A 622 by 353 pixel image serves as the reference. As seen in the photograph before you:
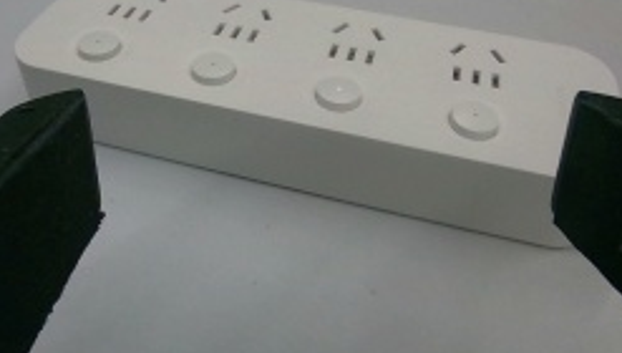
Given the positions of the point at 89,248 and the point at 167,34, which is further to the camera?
the point at 167,34

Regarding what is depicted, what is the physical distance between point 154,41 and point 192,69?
23 millimetres

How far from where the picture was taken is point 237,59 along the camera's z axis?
0.184 m

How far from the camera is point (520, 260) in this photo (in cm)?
17.3

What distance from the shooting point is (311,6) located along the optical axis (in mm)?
207

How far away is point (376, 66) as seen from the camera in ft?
0.607

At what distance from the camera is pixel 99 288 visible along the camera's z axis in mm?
159

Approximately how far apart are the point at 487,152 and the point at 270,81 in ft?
0.231

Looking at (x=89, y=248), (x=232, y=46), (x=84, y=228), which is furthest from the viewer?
(x=232, y=46)

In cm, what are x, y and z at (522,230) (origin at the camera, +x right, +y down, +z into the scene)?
(6.5, 1.6, 17.3)

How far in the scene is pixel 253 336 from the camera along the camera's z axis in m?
0.152

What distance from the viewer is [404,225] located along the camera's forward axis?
0.589ft

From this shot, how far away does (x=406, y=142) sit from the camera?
162 millimetres

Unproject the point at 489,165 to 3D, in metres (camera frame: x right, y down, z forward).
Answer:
(0.051, -0.003, 0.158)

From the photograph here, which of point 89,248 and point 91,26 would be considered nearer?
point 89,248

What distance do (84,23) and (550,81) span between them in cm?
16.4

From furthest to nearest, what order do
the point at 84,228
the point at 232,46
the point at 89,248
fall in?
the point at 232,46
the point at 89,248
the point at 84,228

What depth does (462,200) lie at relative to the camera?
17.0 centimetres

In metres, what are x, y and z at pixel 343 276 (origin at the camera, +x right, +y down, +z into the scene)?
(0.010, 0.030, 0.166)

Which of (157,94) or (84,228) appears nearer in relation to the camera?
(84,228)

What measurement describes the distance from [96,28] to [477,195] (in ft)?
0.465

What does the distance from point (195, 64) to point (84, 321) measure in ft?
0.279

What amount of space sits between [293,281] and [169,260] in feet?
0.125
